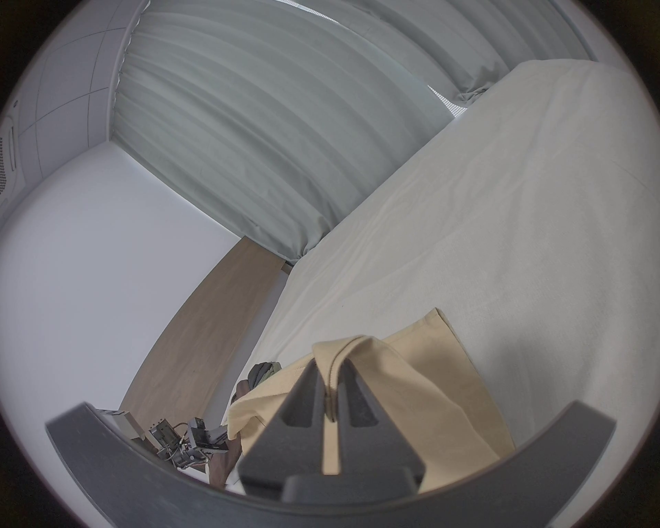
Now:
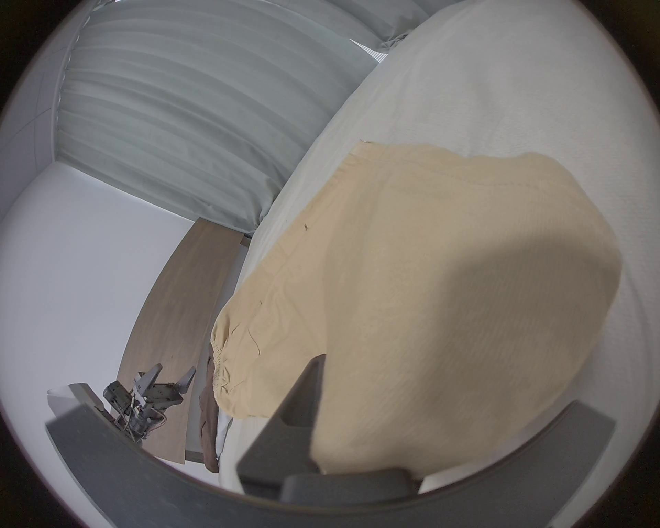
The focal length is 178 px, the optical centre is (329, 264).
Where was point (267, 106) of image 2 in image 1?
[332, 144]
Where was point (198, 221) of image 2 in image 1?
[243, 239]
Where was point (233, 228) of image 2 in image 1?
[276, 253]
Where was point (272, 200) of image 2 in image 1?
[320, 238]
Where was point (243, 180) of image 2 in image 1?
[295, 212]
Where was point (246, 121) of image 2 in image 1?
[308, 155]
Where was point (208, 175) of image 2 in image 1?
[261, 199]
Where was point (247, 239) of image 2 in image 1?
[288, 266]
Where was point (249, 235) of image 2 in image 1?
[290, 263]
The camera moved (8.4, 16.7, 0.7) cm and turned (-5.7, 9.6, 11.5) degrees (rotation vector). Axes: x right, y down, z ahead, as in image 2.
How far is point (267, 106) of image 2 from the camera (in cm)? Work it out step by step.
Same point in image 1: (332, 144)
Lens distortion: too large to triangulate
Depth by eye ≈ 72.2 cm
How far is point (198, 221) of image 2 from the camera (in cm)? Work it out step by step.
Same point in image 1: (243, 239)
Lens distortion: too large to triangulate
Depth by eye ≈ 114.2 cm
